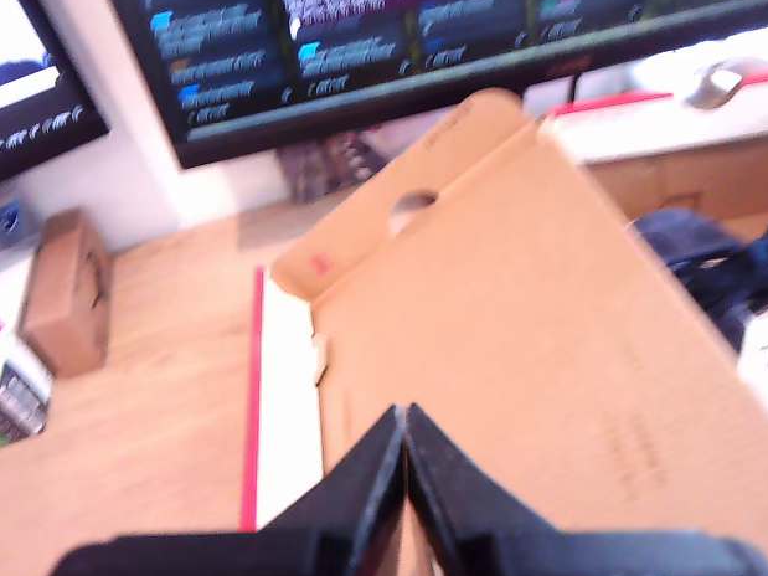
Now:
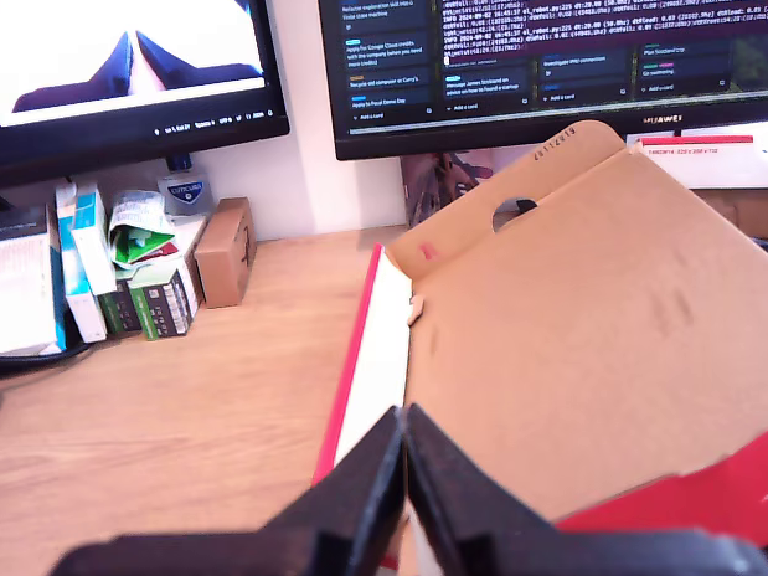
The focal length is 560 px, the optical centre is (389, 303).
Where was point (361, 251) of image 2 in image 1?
[243, 252]
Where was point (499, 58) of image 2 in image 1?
[363, 14]
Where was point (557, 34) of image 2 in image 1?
out of view
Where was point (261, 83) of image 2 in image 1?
[51, 79]
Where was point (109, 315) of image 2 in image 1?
out of view
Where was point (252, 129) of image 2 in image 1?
[57, 142]
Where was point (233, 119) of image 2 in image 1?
[27, 135]
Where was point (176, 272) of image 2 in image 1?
[6, 366]
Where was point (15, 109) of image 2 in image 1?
out of view
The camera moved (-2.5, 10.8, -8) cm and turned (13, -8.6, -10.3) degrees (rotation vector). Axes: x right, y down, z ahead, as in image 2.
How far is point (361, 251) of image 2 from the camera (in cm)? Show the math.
Same point in image 1: (243, 252)
Lens distortion: small
Corrected for the turn = (243, 252) rotated by (-13, 8.6, 10.3) degrees = (330, 362)
Disparity in y = 362 − 251 = 111 px
Pixels from centre = 362 − 303 = 59 px
Depth = (focal length × move down − pixels from centre × move ahead) / disparity = (560 × 10.8 − 59 × (-8)) / 111 = (6048 − (-472)) / 111 = 6520 / 111 = 58.7 cm
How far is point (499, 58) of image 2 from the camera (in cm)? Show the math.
Same point in image 1: (363, 14)
Lens distortion: small
Corrected for the turn = (363, 14) rotated by (-13, 8.6, 10.3) degrees = (483, 165)
Disparity in y = 165 − 58 = 107 px
Pixels from centre = 165 − 303 = -138 px
Depth = (focal length × move down − pixels from centre × move ahead) / disparity = (560 × 10.8 − (-138) × (-8)) / 107 = (6048 − 1104) / 107 = 4944 / 107 = 46.2 cm
